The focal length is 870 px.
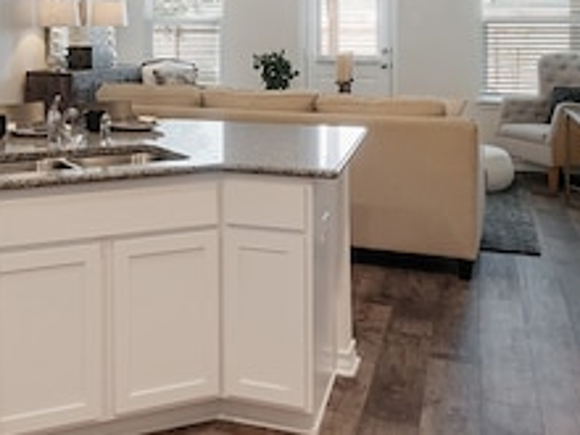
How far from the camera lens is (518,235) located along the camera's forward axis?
19.2 ft

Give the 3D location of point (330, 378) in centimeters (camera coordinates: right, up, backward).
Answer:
(12, -55, -322)

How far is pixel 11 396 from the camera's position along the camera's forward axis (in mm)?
2482

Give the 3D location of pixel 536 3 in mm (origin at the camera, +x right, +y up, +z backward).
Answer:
(2151, 1931, -8235)

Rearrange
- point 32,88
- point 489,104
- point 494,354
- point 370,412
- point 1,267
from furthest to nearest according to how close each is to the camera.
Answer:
point 489,104
point 32,88
point 494,354
point 370,412
point 1,267

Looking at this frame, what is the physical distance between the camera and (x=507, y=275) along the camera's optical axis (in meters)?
4.97

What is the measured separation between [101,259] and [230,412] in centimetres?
74

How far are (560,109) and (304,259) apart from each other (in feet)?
15.5

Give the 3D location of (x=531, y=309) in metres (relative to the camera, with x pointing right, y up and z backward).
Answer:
(1.07, -0.40, -4.39)

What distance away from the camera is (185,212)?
2716 millimetres

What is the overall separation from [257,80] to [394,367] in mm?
5616

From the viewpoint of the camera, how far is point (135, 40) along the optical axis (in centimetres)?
892

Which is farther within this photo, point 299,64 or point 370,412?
point 299,64

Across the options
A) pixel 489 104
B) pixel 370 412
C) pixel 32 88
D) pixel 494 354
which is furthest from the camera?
pixel 489 104

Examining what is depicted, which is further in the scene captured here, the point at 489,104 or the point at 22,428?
the point at 489,104

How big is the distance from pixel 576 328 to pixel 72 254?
2.46 m

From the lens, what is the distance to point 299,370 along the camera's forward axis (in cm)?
284

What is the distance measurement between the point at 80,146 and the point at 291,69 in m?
5.57

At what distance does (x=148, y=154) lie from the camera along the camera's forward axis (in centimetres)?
294

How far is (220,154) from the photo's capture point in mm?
2885

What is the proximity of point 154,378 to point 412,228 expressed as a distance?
245 cm

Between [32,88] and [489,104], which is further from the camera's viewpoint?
[489,104]

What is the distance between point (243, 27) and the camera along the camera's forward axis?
28.7 feet
